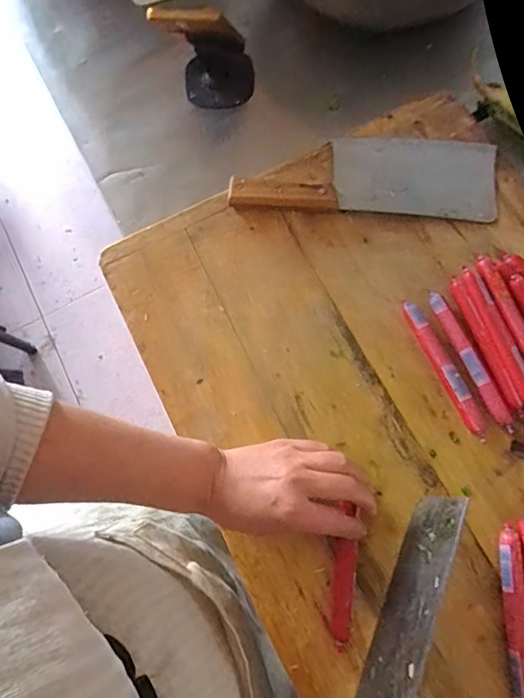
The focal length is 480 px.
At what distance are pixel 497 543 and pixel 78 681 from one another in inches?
14.26

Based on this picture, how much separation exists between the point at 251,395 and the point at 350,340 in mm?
112

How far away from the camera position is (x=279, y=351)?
0.477 meters

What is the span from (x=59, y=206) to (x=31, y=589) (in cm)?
157.8

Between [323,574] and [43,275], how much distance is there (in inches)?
53.82

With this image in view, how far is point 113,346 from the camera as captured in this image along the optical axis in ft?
4.749

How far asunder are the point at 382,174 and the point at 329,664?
468 mm

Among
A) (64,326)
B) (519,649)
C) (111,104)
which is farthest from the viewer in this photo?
(64,326)

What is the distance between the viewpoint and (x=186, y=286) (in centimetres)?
49.8

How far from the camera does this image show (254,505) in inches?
14.65

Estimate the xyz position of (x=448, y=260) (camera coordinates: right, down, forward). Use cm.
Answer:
(19.1, -9.0, 49.5)

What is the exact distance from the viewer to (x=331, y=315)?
1.605 feet

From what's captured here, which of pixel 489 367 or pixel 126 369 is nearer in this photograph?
pixel 489 367

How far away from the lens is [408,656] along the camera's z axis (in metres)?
0.319

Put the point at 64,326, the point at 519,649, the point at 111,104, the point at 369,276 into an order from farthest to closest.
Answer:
the point at 64,326 > the point at 111,104 > the point at 369,276 > the point at 519,649

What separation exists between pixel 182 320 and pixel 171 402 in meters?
0.083

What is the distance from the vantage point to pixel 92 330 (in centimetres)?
144.1

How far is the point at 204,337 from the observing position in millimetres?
480

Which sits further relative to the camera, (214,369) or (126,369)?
(126,369)

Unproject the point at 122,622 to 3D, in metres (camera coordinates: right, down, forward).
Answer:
(-0.088, 0.172, 0.304)

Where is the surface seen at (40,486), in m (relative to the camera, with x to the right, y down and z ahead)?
(-0.156, 0.097, 0.341)

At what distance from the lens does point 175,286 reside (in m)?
0.497
